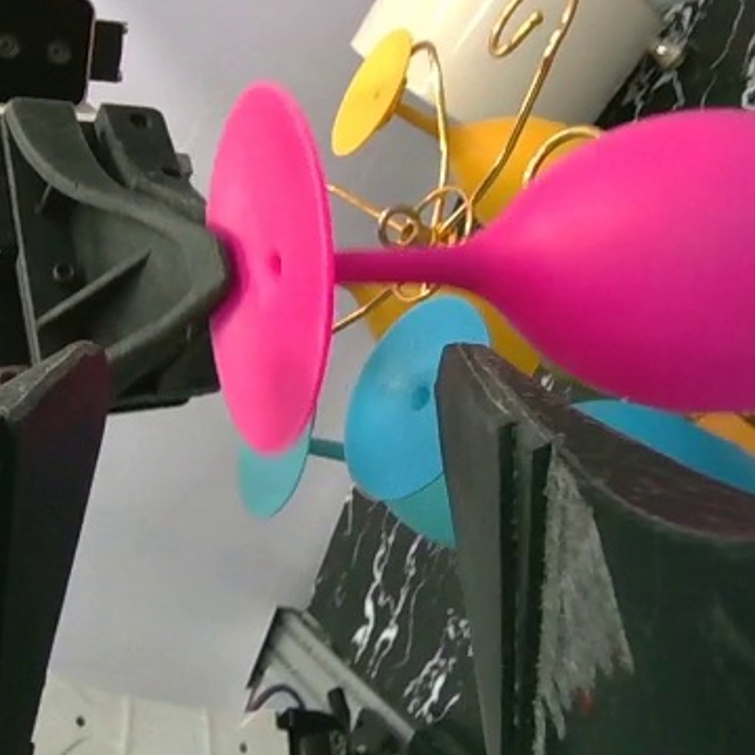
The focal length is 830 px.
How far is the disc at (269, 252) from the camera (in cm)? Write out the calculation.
Real size ≈ 7.0 cm
Edges: (261, 84), (280, 451)
Size in pixels = sqrt((280 - 261)^2 + (451 - 84)^2) = 367 px
Depth = focal length * real size / size in pixels = 830 * 7.0 / 367 = 15.8 cm
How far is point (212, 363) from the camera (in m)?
0.242
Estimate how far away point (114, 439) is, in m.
0.861
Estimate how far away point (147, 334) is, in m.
0.206
